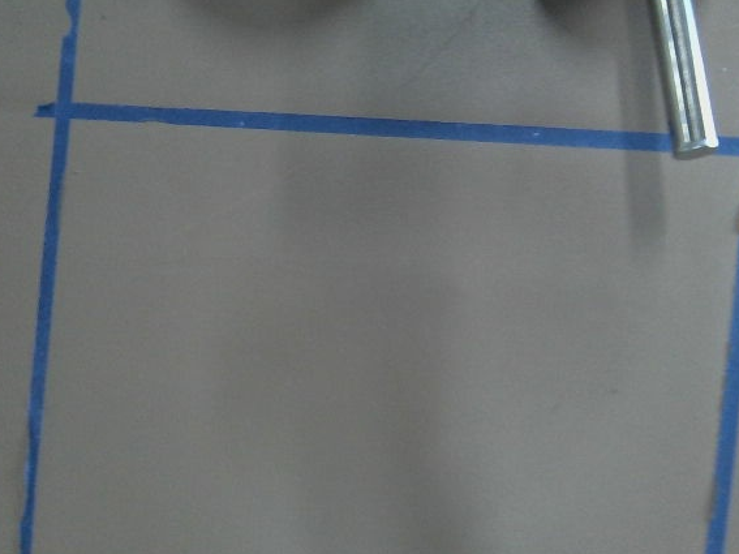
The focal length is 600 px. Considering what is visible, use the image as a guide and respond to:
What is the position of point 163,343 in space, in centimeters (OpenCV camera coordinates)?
(-12.4, 4.0, 36.6)

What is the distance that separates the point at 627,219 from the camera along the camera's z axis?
334mm

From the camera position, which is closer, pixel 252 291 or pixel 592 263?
pixel 592 263

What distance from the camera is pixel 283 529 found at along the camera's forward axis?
357 mm

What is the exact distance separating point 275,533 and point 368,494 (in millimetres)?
61

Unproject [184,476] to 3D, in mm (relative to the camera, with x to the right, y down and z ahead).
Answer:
(-112, 121, 364)

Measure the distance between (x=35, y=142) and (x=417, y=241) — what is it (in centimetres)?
24.3

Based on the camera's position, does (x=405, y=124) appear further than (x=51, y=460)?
No

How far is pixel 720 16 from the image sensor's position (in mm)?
329

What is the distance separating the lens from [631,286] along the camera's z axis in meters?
0.334

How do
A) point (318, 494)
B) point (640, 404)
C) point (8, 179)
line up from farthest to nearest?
point (8, 179) > point (318, 494) > point (640, 404)

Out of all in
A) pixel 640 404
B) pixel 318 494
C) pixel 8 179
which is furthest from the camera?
pixel 8 179

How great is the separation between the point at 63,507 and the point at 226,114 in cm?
26.2

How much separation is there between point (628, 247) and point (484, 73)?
0.418 feet

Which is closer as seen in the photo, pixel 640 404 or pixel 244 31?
pixel 640 404

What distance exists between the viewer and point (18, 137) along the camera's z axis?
377mm

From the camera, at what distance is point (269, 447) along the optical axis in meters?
0.359

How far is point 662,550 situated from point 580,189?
0.681ft

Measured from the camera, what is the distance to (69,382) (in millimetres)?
373

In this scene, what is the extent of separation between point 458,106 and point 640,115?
0.101 m

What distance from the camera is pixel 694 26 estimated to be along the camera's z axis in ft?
0.928

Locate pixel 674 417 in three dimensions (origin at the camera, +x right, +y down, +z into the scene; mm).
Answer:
(170, 78, 331)

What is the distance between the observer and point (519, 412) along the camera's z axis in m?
0.342
